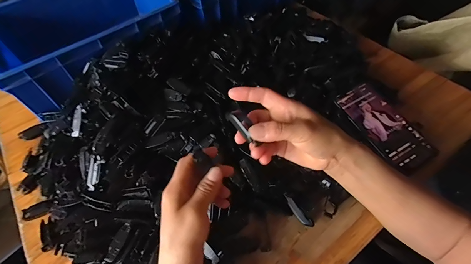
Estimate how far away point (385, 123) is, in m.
0.417
